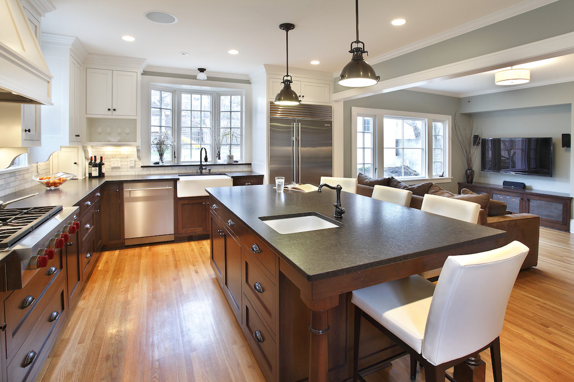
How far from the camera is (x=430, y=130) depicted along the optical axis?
702cm

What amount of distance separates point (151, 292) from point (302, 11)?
301 centimetres

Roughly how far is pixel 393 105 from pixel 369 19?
11.8 ft

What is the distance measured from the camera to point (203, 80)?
5.12 m

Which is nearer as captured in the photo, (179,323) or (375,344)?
(375,344)

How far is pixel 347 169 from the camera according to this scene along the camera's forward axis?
5.84 m

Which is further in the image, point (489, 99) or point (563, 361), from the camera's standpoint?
point (489, 99)

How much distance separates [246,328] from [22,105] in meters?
2.41

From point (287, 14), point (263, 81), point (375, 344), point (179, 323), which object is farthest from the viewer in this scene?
point (263, 81)

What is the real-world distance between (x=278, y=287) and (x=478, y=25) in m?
3.30

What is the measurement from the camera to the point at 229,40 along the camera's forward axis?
3703mm

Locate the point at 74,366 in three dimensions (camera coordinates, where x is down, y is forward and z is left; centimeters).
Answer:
(107, 190, 129)

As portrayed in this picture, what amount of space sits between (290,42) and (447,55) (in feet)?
5.86

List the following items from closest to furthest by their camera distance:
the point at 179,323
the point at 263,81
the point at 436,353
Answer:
1. the point at 436,353
2. the point at 179,323
3. the point at 263,81

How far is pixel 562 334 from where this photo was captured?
2.24 m

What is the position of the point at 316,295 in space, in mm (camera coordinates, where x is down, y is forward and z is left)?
(380, 1139, -108)

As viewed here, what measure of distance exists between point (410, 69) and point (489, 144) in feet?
14.4

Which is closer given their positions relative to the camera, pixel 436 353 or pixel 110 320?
pixel 436 353

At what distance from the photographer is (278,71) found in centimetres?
482

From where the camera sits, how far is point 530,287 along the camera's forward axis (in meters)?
3.04

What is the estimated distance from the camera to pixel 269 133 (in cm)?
487

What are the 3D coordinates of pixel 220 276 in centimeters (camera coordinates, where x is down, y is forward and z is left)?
(80, 290, 61)

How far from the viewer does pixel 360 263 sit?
1220mm
